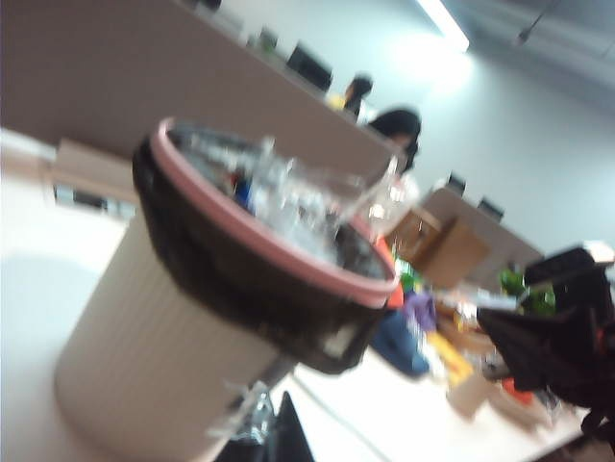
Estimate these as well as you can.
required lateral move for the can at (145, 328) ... left
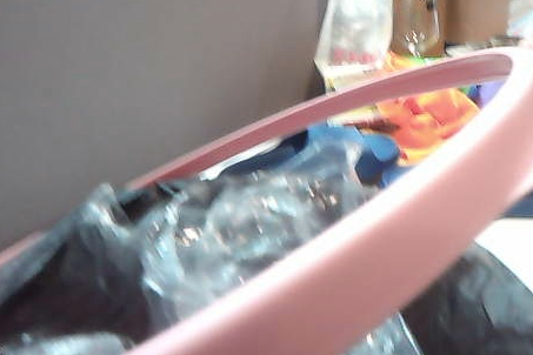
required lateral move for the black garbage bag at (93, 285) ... left
